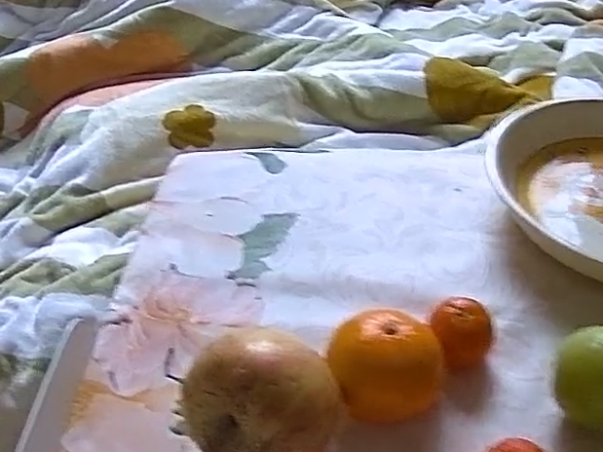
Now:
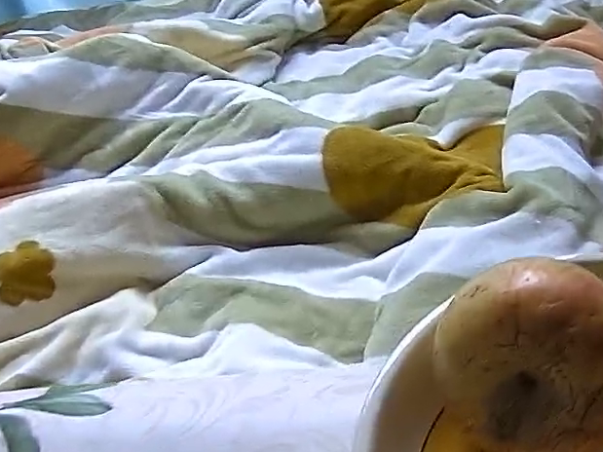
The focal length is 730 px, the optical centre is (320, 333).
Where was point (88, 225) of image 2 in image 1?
[243, 99]
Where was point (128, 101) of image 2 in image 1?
[266, 22]
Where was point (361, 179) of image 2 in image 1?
[451, 92]
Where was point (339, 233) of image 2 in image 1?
[430, 129]
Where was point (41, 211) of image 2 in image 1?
[205, 86]
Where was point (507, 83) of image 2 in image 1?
[558, 47]
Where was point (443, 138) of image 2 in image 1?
[509, 79]
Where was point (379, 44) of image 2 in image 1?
[460, 10]
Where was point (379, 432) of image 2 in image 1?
[500, 150]
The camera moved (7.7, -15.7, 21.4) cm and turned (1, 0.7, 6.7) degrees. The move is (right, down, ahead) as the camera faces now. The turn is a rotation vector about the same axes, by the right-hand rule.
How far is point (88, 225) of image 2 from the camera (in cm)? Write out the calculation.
Match in image 1: (243, 99)
Lens distortion: too large to triangulate
Estimated depth ≈ 64.5 cm
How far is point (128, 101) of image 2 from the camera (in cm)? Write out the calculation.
Match in image 1: (266, 22)
Lens distortion: too large to triangulate
Estimated depth ≈ 78.2 cm
